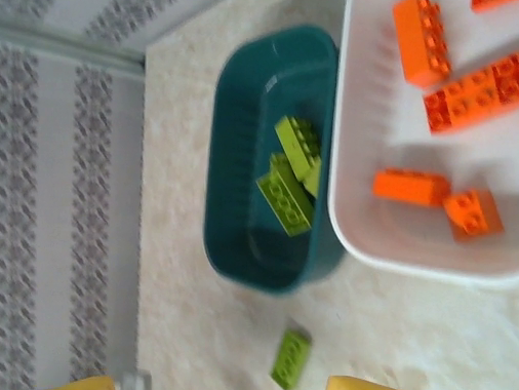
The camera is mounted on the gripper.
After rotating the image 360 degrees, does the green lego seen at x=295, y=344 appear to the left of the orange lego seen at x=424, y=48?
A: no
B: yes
B: yes
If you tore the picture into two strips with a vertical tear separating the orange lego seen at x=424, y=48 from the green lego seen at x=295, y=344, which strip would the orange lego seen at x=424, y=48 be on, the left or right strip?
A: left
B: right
B: right
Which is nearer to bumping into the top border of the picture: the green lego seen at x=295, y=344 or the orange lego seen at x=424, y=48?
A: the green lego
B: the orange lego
B: the orange lego
